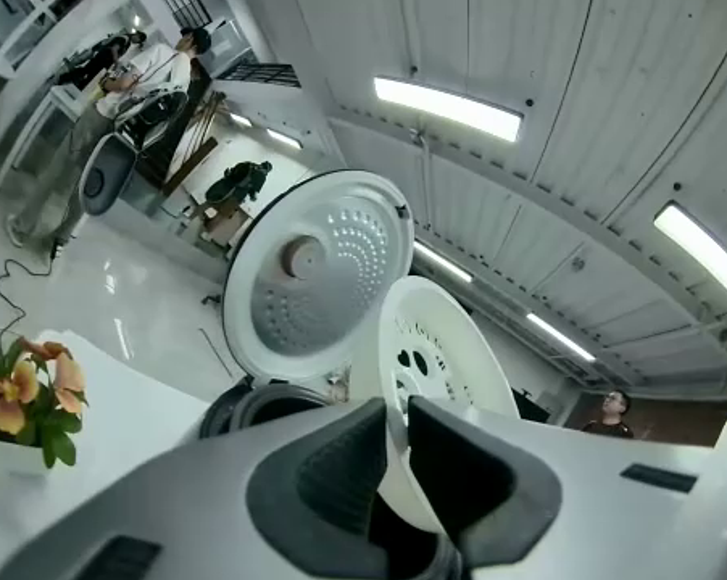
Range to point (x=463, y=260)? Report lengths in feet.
12.0 feet
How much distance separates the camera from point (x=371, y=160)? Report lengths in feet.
10.9 feet
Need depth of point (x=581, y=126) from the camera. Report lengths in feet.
3.3 feet
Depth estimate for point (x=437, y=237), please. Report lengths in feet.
12.8 feet
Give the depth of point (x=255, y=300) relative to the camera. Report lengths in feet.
0.7 feet
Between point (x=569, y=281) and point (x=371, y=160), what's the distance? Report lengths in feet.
10.3 feet
